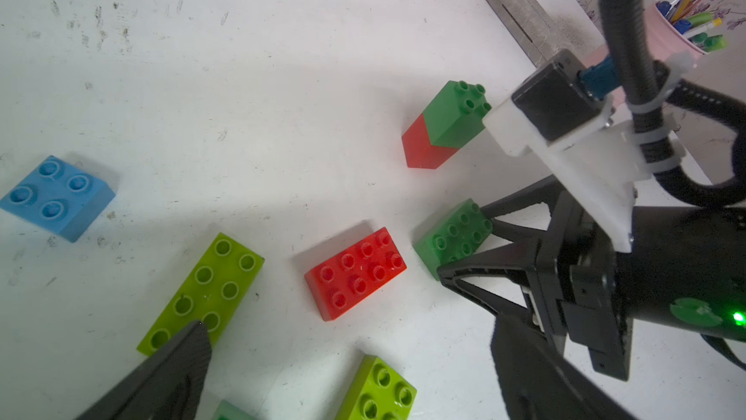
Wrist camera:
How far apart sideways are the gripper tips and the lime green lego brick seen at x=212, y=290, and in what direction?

Left: 3.1 inches

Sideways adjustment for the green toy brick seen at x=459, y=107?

Right: 3.0 inches

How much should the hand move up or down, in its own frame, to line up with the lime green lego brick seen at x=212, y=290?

Down: 1.6 inches

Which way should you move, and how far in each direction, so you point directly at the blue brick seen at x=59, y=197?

Left: 6.1 inches, then up: 0.2 inches

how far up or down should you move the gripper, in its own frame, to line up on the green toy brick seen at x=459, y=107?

Up: 1.1 inches

